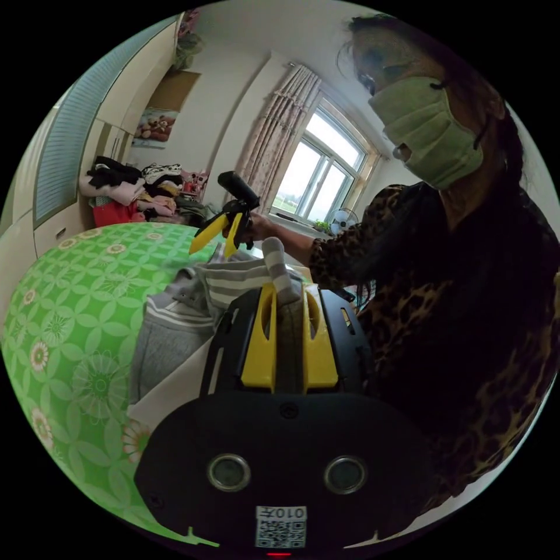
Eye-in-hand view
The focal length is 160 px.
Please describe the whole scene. A person in a face mask and a leopard-print top is in a bedroom, beside a surface with a green floral cover. Black and yellow grippers are being used near a gray and white striped garment. Behind them are a pile of clothes, a curtain and a bright window.
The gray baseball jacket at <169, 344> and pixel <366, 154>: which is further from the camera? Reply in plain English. Pixel <366, 154>, it's more distant.
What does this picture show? It shows a masked person handling gray striped fabric with black and yellow grippers in a bedroom.
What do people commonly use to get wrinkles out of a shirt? An iron
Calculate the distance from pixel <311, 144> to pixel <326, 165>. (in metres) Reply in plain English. 0.49 m
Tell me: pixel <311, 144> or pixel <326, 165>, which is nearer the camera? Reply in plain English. Pixel <311, 144>, I think.
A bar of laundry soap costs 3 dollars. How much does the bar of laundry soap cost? 3 dollars
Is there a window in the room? Yes, there is.
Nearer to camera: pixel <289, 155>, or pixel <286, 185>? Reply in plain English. Pixel <289, 155> is closest.
